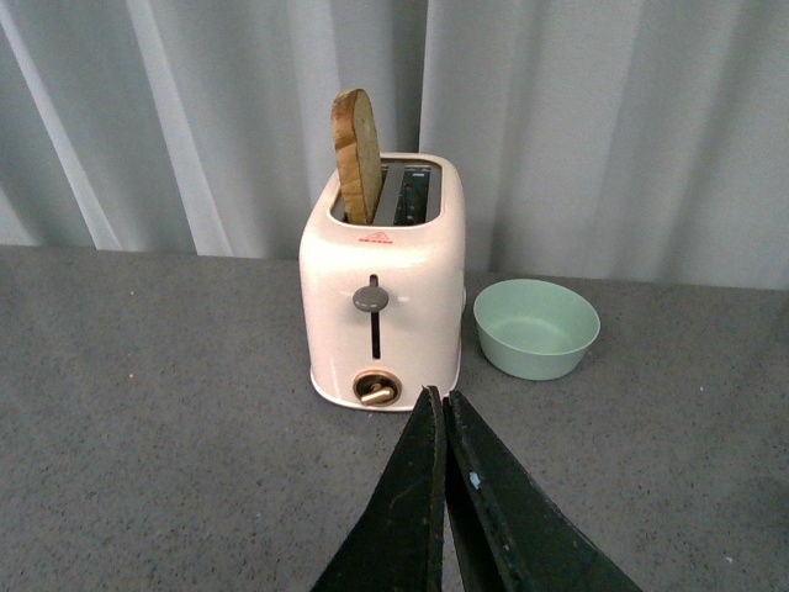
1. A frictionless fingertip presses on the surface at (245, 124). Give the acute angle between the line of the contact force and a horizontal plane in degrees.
3°.
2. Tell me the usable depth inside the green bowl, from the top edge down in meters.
0.046 m.
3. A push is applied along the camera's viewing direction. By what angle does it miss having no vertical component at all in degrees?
33°.
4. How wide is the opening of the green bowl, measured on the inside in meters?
0.124 m.
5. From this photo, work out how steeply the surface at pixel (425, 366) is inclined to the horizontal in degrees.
89°.
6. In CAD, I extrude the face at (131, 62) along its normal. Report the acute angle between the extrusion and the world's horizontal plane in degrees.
3°.
